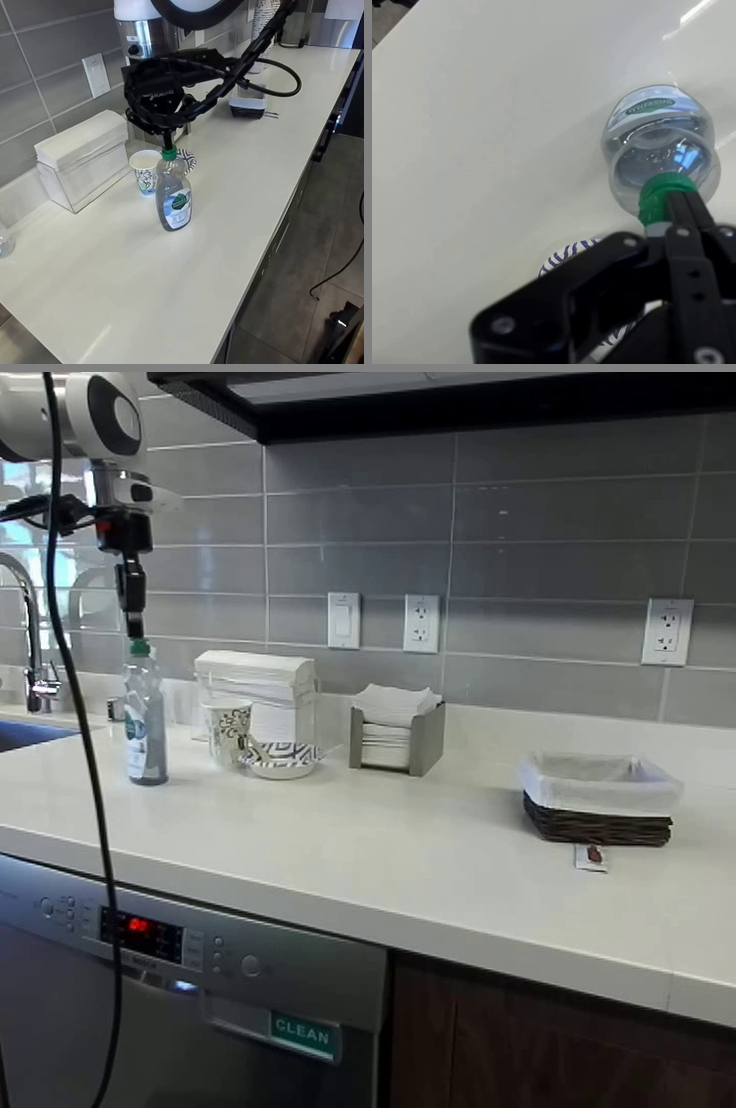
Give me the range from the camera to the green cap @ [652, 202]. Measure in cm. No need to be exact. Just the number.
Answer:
17
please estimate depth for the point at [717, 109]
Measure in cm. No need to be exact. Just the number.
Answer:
36
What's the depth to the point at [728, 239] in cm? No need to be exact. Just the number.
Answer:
12
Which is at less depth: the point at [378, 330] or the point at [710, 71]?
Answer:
point at [710, 71]
